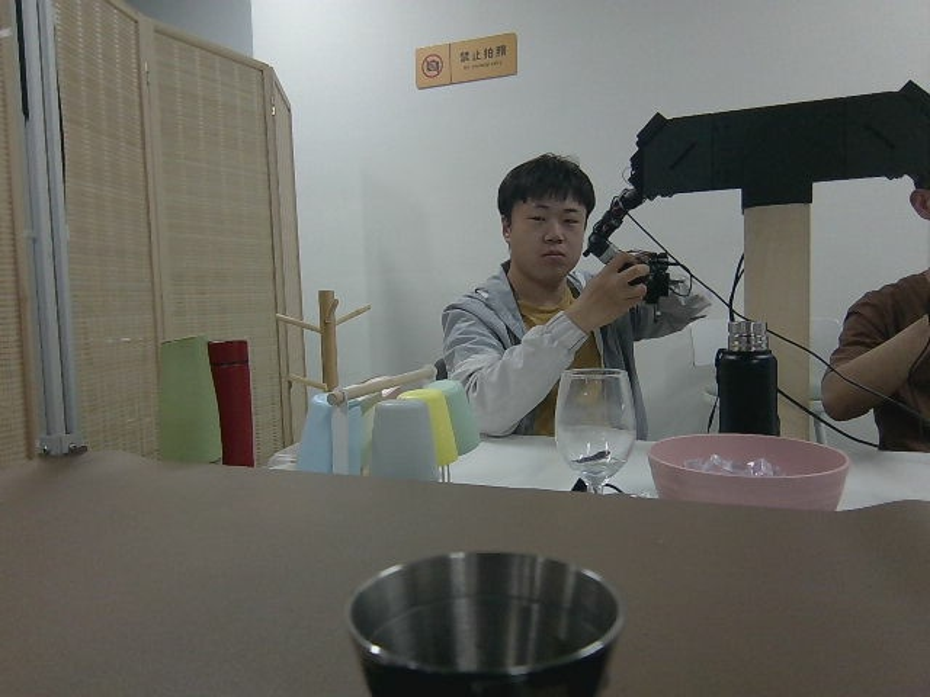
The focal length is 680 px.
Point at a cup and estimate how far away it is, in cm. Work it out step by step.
Pixel: (401, 429)
Opposite edges: (371, 439), (432, 439)
Apparent span = 432 - 371 = 61 px
Actual span ≈ 6.4 cm
Distance = focal length * actual span / apparent span = 680 * 6.4 / 61 = 71.3 cm
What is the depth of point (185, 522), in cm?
52.7
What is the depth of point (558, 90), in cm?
244.1
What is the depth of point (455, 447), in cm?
79.8
